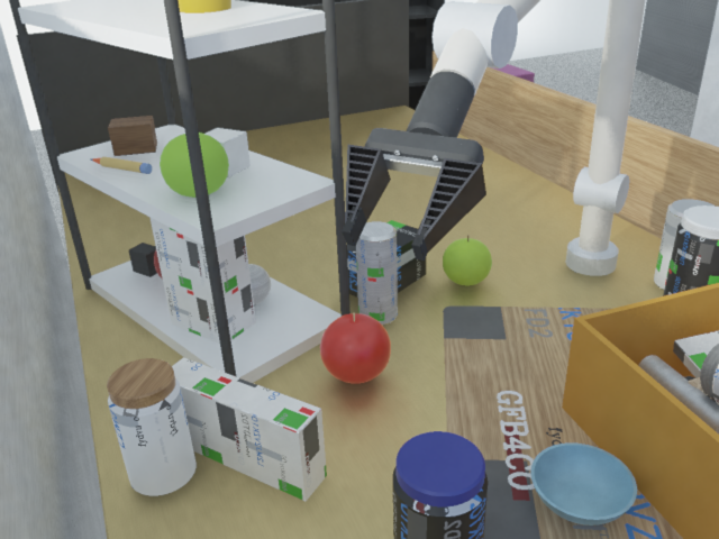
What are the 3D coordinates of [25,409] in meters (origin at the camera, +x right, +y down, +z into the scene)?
(-0.278, 0.116, 0.569)

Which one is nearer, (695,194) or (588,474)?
(588,474)

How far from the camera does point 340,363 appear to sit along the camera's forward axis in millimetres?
776

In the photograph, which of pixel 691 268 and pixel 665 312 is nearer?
pixel 665 312

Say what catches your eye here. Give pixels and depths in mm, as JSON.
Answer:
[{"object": "jar", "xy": [151, 426], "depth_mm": 626}, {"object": "block", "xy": [133, 135], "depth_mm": 919}, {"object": "can", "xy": [378, 272], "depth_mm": 877}, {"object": "marker", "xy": [124, 164], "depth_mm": 869}]

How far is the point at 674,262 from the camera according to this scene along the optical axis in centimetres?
85.6

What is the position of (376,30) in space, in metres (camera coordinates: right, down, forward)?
(0.044, -0.604, 1.728)

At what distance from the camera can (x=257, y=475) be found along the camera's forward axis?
683 mm

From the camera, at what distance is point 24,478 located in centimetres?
49.3

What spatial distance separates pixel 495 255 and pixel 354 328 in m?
0.39

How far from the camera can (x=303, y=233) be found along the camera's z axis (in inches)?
46.53

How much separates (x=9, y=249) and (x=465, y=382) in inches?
20.59

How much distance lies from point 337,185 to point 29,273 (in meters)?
0.39

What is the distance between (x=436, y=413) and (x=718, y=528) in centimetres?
29.5

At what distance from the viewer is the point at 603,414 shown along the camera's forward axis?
68.9cm

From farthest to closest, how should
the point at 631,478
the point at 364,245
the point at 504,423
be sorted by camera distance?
the point at 364,245 > the point at 504,423 > the point at 631,478

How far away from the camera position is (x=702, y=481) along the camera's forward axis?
0.57 meters

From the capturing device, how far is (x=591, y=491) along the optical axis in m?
0.65
